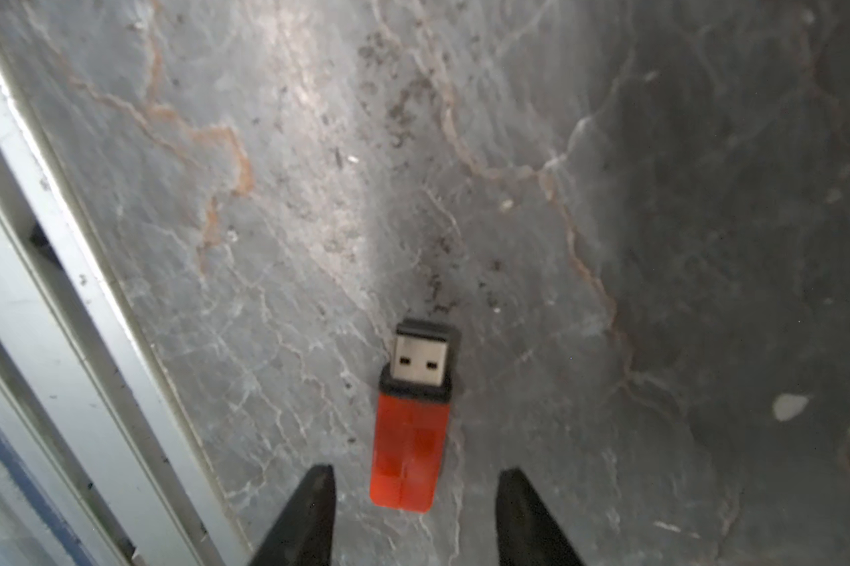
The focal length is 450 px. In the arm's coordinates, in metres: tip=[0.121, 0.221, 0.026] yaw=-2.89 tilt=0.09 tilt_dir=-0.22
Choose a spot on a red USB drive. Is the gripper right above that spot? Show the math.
Red USB drive: pixel (413, 434)
Where the gripper would land: (431, 430)
Gap right in the picture ~ -0.005 m
Gap up in the picture ~ -0.002 m
Picture right, in the arm's axes = (cos(yaw), sin(yaw)) = (cos(-2.89), sin(-2.89)) = (-0.969, -0.249)
Picture up, in the arm's axes = (-sin(yaw), cos(yaw)) = (0.249, -0.969)
Move = gap right * picture right + gap up * picture up = -0.005 * (-0.969, -0.249) + (-0.002) * (0.249, -0.969) = (0.004, 0.003) m
Goal = tip + move = (0.121, 0.221) + (0.004, 0.003) = (0.125, 0.224) m
Distance to move = sqrt(0.004**2 + 0.003**2) = 0.005 m
Lined up (within 0.02 m)? 0.005 < 0.02, so yes
